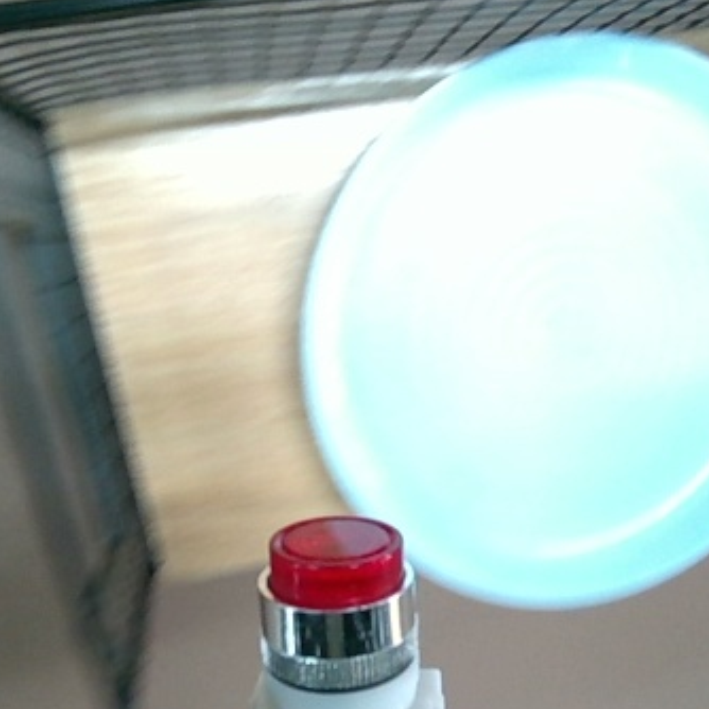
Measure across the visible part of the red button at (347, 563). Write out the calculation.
True size ≈ 2.2 cm
Edge pixels: (270, 563), (402, 563)
Size in pixels = 402 − 270 = 132 px
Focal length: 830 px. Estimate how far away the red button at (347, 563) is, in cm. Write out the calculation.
Distance = focal length × true size ÷ size in pixels = 830 × 2.2 ÷ 132 = 13.8 cm
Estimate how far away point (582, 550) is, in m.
0.307
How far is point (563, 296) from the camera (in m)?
0.283
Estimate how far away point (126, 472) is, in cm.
25.6
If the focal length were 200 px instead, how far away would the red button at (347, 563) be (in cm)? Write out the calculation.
Distance = focal length × true size ÷ size in pixels = 200 × 2.2 ÷ 132 = 3.3 cm
